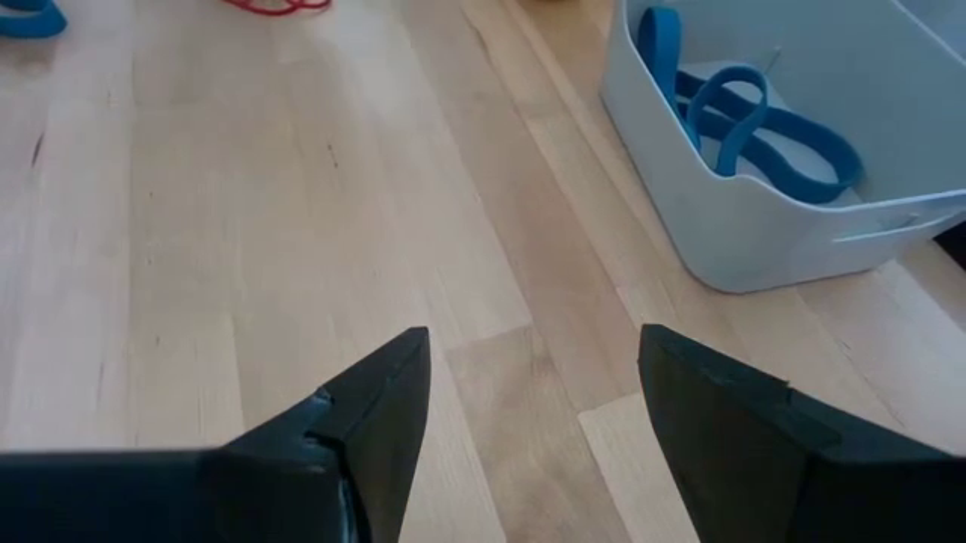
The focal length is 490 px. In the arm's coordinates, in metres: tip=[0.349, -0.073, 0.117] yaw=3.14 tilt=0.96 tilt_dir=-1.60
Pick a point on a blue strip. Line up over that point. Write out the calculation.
Blue strip: at (749, 115)
Going straight down, the gripper lands at: (497, 473)
Offset right in the picture ≈ 0.162 m
Offset up in the picture ≈ 0.210 m
Picture right, in the arm's axes = (cos(yaw), sin(yaw)) = (cos(3.14), sin(3.14)) = (-1.000, 0.002)
Picture up, in the arm's axes = (-sin(yaw), cos(yaw)) = (-0.002, -1.000)
Move = offset right × picture right + offset up × picture up = 0.162 × (-1.000, 0.002) + 0.210 × (-0.002, -1.000) = (-0.162, -0.210) m
Goal = tip + move = (0.349, -0.073) + (-0.162, -0.210) = (0.187, -0.283) m
Length of the move = √((-0.162)² + (-0.210)²) = 0.265 m
Lined up before the move (within 0.02 m)? 0.265 ≥ 0.02, so no
